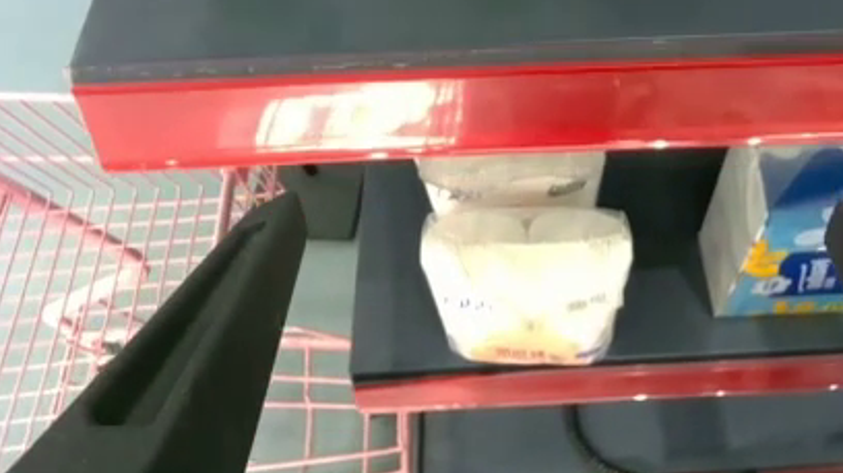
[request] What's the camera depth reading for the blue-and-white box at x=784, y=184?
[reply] 48.6cm
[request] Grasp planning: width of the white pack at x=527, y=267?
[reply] 14.8cm
